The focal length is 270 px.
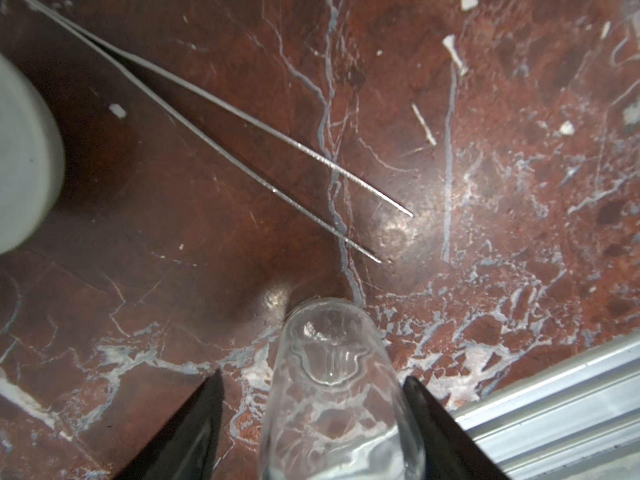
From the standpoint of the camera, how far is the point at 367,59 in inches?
3.48

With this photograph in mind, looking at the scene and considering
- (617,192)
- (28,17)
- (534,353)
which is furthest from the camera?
(534,353)

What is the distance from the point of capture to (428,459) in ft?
0.248

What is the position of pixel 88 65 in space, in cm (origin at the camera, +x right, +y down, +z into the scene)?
(-7.6, -5.4, 8.5)

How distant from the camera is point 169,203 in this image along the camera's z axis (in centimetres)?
10.0

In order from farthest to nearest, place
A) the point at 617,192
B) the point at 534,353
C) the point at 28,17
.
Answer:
the point at 534,353 > the point at 617,192 > the point at 28,17

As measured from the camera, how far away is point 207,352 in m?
0.121

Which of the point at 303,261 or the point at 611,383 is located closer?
the point at 303,261

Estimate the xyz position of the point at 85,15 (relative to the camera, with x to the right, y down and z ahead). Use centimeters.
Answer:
(-7.4, -6.6, 8.1)

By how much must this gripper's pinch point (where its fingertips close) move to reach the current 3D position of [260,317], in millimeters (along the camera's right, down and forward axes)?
(-22, -19, 22)

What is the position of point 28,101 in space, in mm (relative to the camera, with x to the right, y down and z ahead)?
(-78, -35, 69)

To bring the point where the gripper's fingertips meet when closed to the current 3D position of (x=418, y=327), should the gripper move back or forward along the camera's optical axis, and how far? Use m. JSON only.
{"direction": "forward", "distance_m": 0.026}

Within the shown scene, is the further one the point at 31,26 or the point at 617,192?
the point at 617,192

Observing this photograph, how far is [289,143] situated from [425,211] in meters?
0.056

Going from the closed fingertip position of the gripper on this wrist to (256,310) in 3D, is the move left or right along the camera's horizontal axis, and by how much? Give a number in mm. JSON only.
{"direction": "left", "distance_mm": 24}

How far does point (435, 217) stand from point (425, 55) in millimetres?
52

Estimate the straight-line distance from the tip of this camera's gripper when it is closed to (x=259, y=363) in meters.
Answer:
0.038

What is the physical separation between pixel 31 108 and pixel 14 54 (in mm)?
34

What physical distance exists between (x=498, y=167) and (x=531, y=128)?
15 millimetres

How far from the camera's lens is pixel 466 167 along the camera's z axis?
10.0 cm

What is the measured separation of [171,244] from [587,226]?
0.164 metres

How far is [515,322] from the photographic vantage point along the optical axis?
121 millimetres

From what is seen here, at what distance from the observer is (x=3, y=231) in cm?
7.8

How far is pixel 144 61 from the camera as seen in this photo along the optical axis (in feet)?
0.280

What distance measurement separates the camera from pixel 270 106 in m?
0.091

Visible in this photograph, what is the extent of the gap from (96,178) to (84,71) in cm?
3.3
